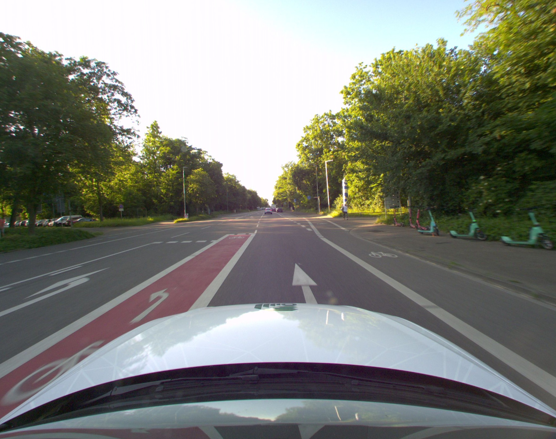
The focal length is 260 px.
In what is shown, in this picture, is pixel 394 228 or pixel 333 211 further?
pixel 333 211

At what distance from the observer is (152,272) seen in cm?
630

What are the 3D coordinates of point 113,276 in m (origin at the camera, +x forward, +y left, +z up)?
(6.12, 3.91, -1.32)

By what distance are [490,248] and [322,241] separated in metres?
5.56

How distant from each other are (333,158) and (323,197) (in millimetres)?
8485

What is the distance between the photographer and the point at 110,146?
1447 centimetres

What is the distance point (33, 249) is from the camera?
1226 centimetres

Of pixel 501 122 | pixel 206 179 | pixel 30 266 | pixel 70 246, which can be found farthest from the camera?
pixel 206 179

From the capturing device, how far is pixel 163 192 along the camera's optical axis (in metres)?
57.0

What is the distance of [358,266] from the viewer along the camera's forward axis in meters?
6.54

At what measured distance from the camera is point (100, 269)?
6.76 meters

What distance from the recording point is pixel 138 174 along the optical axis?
5682cm

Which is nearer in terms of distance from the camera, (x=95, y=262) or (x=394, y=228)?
(x=95, y=262)

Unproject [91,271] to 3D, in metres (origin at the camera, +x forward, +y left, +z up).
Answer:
(6.50, 4.72, -1.29)

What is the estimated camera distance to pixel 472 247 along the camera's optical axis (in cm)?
802

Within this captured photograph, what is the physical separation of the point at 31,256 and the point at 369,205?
33.8 metres

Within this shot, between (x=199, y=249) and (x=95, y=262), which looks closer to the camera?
(x=95, y=262)

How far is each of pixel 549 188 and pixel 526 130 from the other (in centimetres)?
304

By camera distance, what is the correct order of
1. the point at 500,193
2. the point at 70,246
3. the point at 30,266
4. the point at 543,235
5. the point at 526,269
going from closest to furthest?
the point at 526,269
the point at 543,235
the point at 30,266
the point at 500,193
the point at 70,246

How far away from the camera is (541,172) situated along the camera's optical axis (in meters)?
9.67

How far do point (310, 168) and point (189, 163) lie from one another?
29.8 meters

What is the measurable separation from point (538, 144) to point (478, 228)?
311 cm

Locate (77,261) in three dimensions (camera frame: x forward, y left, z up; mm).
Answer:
(8084, 6355, -1299)
